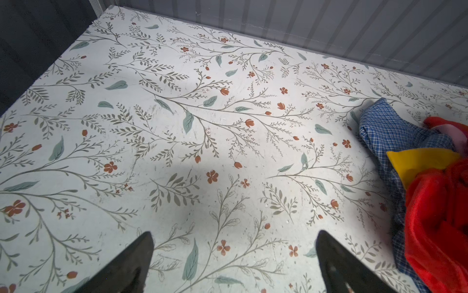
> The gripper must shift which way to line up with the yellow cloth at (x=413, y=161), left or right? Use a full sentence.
Horizontally, the yellow cloth at (x=413, y=161) is offset from the gripper to the right.
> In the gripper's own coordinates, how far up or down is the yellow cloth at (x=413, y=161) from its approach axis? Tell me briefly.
Move 0.030 meters down.
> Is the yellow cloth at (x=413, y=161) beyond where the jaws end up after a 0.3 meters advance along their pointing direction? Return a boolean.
False
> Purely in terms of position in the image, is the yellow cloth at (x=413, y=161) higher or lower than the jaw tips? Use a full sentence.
In the image, the yellow cloth at (x=413, y=161) appears higher than the jaw tips.
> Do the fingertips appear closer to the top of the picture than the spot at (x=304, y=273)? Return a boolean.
True.
